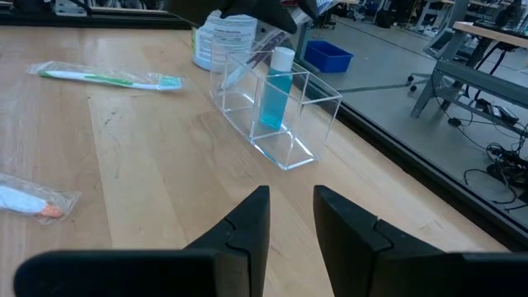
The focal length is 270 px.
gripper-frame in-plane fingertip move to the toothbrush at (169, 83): 143 mm to the left; 12 mm up
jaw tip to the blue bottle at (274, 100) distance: 218 mm
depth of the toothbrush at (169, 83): 368 mm
